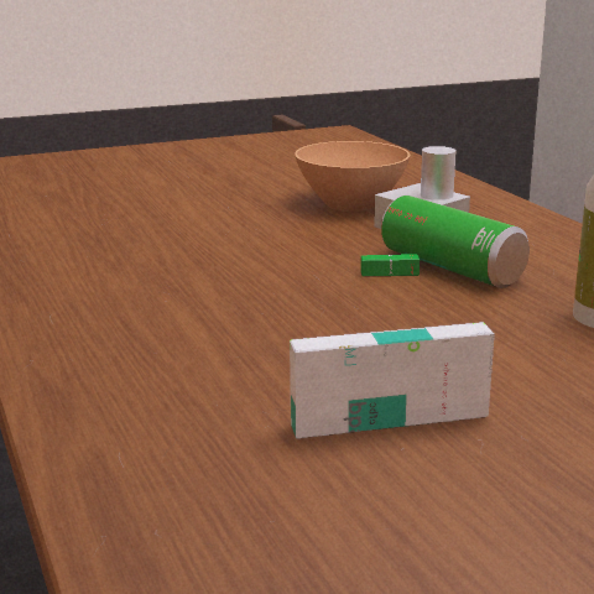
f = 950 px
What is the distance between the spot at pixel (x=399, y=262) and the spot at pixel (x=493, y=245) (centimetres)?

8.8 centimeters

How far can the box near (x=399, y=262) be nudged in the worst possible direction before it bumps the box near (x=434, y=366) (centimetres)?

23.5 centimeters

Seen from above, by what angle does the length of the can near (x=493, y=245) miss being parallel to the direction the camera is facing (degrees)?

39 deg

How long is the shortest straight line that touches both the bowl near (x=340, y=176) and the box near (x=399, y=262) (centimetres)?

15.3 centimeters

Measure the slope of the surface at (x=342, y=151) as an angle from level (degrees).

69 deg

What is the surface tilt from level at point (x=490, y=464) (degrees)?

0 deg

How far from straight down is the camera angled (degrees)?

68 deg

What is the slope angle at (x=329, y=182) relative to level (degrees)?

62 deg

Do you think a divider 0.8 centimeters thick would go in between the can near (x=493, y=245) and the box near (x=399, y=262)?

No

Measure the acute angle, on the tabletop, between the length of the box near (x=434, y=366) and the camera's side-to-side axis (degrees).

11 deg

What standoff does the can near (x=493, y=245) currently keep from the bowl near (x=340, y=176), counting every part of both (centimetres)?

8.5 centimeters

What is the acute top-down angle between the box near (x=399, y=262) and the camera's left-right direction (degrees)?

2 deg

